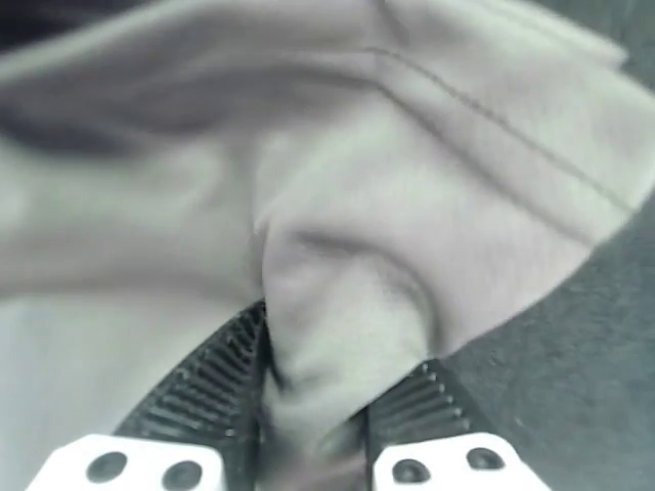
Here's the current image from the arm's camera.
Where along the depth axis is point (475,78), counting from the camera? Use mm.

The camera is 115 millimetres from point (475,78).

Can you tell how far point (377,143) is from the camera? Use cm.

It's about 12.0 centimetres away.

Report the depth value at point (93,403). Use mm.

It's roughly 147 millimetres from the lens.

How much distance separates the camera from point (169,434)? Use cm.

Close to 8.1 centimetres.

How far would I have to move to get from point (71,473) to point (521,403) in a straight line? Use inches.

About 5.2 inches, straight-line.

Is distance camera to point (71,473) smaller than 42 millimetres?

No

